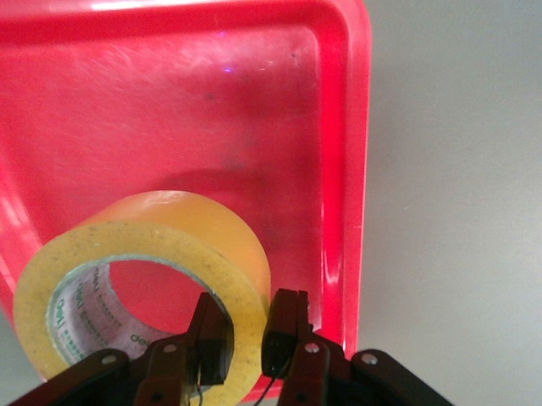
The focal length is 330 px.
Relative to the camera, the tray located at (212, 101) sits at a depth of 21.6 cm.
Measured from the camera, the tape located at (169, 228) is 11.8 cm away.
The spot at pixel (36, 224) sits 23.7 cm from the camera.
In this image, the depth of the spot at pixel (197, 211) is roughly 13.9 cm.
